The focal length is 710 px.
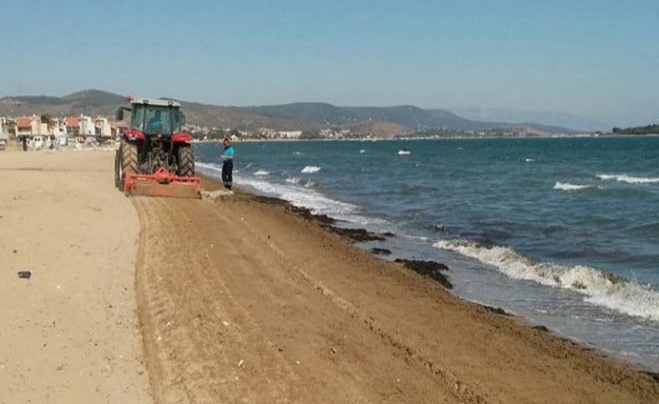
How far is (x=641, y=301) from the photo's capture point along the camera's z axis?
8.95 metres

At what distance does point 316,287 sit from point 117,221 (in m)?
5.31

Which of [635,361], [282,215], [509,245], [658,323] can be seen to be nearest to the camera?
[635,361]

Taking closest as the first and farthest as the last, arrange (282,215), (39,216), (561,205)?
(39,216)
(282,215)
(561,205)

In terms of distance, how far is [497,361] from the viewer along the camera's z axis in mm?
6109

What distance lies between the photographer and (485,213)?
20188 millimetres

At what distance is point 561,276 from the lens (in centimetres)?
1051

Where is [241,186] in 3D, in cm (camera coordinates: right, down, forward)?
(-386, -70, 3127)

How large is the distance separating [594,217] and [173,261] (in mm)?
13106

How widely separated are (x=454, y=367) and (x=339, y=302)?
2.19 m

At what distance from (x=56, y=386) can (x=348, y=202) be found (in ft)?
65.4

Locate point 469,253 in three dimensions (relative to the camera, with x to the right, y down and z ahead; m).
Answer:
(2.58, 0.95, 13.13)

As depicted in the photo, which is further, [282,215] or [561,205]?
[561,205]

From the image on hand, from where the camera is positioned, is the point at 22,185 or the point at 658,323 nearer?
the point at 658,323

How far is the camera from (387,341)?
629cm

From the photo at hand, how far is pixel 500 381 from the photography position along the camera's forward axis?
5.52 m

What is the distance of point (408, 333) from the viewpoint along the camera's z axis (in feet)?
22.1

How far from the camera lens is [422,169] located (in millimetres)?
46656

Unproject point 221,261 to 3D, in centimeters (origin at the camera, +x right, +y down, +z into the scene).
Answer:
(-143, 80, 945)

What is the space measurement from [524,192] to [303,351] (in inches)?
907

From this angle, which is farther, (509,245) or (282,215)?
(282,215)

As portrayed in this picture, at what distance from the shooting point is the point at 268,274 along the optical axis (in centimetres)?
897

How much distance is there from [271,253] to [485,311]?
12.2ft
